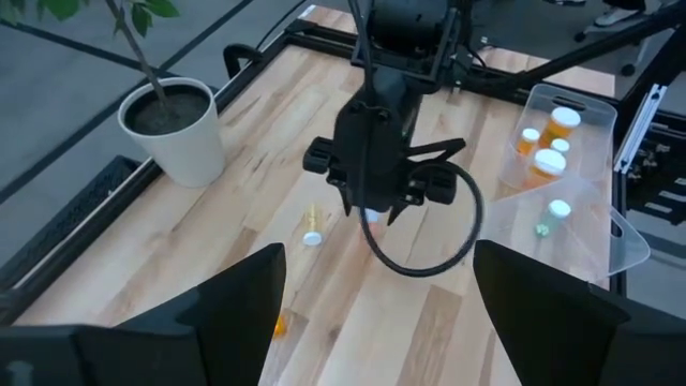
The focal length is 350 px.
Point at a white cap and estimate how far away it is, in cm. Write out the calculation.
Position in the image: (549, 160)
Opposite edges: (535, 154), (564, 168)
Apparent span = √((564 − 535)² + (168 − 154)²) = 32 px
Physical span ≈ 4.6 cm
Depth = focal length × physical span / apparent span = 350 × 4.6 / 32 = 50.3 cm
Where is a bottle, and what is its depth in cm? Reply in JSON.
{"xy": [565, 118], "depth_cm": 58.5}
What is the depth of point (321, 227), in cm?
54.9
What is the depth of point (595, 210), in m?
0.560
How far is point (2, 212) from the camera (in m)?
1.583
